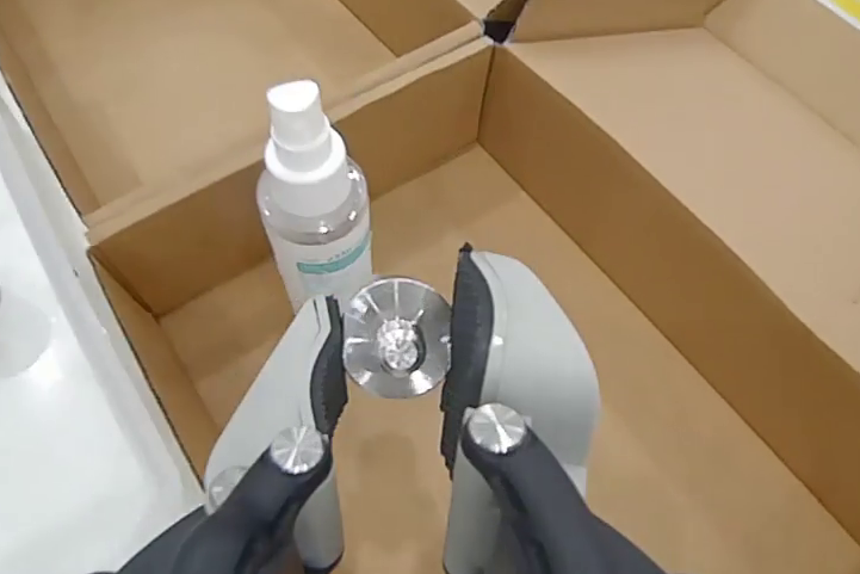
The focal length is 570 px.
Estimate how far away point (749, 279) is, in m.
0.227
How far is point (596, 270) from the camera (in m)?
0.297
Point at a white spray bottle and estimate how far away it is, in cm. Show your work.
Pixel: (313, 192)
Edge pixels: (258, 203), (366, 185)
Size in the image = √((366 - 258)² + (203 - 185)²) = 109 px
Physical size ≈ 3.7 cm
Distance = focal length · physical size / size in the image = 570 · 3.7 / 109 = 19.3 cm
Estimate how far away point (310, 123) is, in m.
0.167
